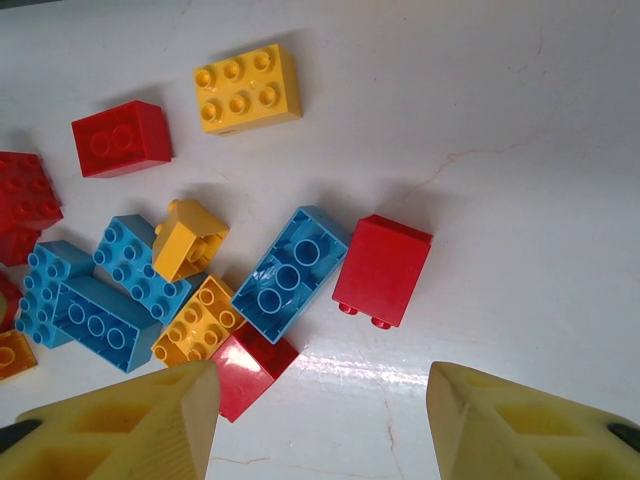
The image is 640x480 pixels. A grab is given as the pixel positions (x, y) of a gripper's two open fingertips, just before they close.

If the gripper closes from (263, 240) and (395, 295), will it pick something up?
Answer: No

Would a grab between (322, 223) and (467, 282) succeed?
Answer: Yes

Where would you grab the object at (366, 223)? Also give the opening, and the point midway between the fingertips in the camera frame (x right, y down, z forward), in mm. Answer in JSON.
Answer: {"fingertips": [[336, 313], [440, 211]], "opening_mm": 71, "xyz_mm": [32, 12, 188]}

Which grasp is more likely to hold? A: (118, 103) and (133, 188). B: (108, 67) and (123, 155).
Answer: A

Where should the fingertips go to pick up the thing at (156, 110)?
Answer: [[123, 97], [142, 190]]

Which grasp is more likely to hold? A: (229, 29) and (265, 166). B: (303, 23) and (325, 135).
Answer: A

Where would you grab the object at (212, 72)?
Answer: [[244, 42], [260, 149]]

